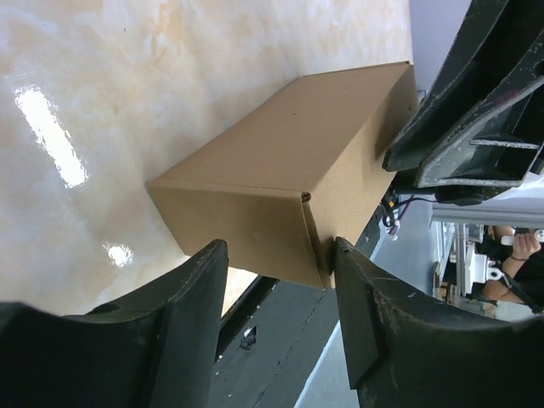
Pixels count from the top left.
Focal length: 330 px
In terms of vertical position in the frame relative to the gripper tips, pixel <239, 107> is further up.
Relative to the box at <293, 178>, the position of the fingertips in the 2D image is lower.
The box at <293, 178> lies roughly 3.3 centimetres from the fingertips.
